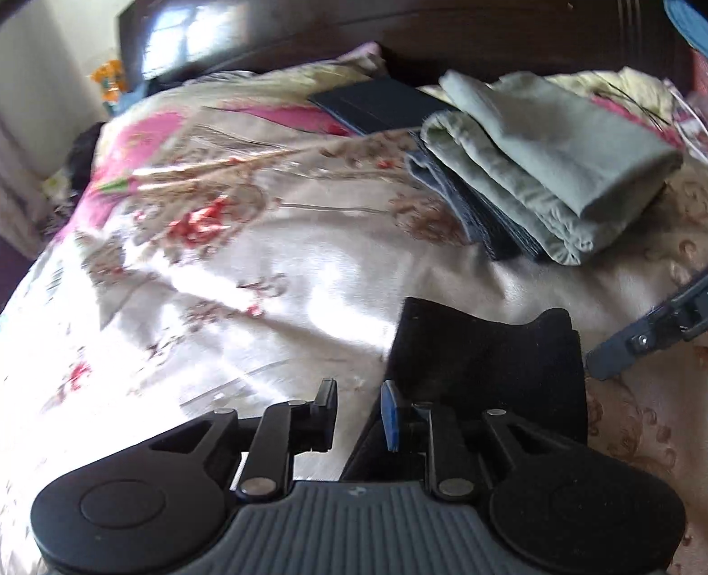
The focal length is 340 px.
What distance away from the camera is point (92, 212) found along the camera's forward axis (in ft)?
1.711

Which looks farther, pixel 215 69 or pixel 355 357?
pixel 215 69

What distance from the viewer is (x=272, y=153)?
16.70 inches

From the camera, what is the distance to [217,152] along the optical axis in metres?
0.455

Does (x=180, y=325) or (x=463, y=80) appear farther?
(x=180, y=325)

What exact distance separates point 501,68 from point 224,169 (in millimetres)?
549

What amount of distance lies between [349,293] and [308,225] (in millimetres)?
105

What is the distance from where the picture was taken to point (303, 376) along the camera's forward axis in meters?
0.228

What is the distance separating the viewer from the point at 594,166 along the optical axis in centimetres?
19.7

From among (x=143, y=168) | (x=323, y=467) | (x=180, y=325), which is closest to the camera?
(x=323, y=467)

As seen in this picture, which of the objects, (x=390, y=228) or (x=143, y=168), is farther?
(x=143, y=168)

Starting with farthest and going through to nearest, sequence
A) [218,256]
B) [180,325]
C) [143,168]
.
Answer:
[143,168] > [218,256] > [180,325]

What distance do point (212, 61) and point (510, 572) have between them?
42.27 inches

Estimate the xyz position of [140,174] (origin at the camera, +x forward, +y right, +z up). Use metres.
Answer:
(0.494, -0.386, 0.212)

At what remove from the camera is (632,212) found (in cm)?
18.8

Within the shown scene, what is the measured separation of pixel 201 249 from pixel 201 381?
193mm

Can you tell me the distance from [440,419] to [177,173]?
0.542 metres

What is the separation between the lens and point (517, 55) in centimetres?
48.0

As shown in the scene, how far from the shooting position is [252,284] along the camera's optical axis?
0.316m

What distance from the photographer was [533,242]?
0.226 metres

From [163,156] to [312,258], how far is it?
1.328 ft

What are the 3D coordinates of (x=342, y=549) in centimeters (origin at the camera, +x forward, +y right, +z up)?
(4.1, -0.2, -4.1)

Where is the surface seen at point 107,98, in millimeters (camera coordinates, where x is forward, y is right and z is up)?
(982, -1065, 847)
